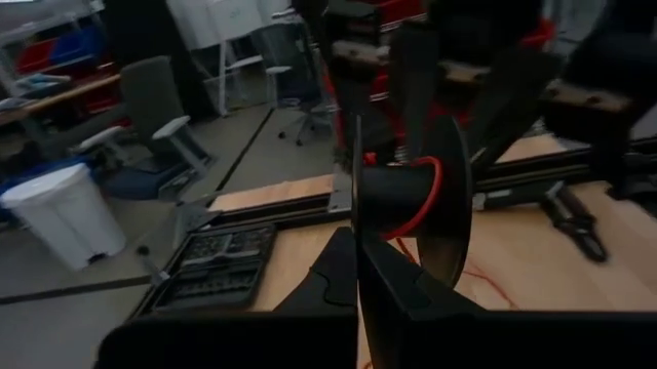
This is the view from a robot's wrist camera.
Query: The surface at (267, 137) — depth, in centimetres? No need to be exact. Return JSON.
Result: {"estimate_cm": 351}
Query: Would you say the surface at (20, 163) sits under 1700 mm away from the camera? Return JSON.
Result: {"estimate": false}
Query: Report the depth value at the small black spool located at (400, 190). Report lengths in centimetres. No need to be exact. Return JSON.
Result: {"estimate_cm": 13}
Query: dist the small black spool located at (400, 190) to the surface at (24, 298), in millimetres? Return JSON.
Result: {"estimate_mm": 2851}
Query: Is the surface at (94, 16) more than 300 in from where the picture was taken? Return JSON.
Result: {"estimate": false}
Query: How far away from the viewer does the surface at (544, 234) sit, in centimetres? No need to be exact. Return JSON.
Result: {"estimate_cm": 45}
